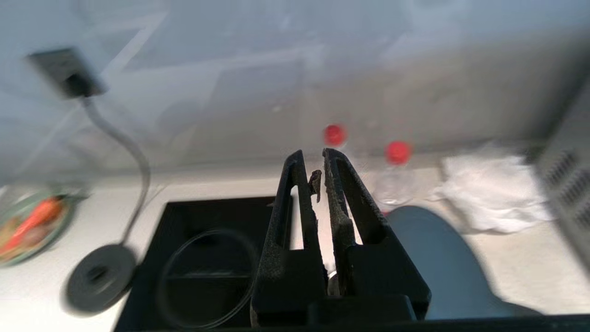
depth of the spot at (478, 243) 19.9 inches
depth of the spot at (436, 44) 17.5 inches
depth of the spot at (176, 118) 23.2 inches
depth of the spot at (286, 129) 23.3 inches
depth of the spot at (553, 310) 16.6 inches
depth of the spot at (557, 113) 20.6 inches
